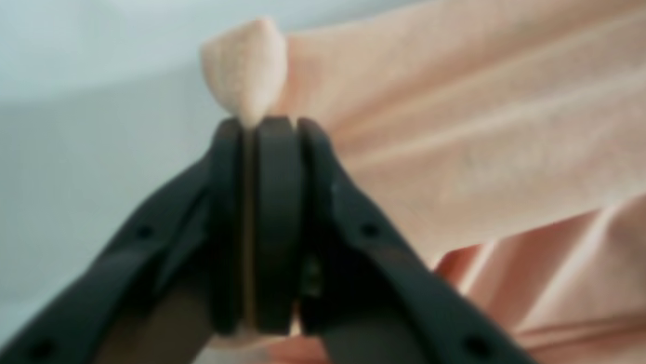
Q: I'm checking: the surface at (443,137) further than 30cm from the camera? (yes/no)
A: no
Q: depth of the surface at (627,301)
Tell me briefly.
A: Maybe 17.4cm.
Q: how far is it the surface at (627,301) to the surface at (188,159)
Tell me briefly.
A: My estimate is 15.8cm.
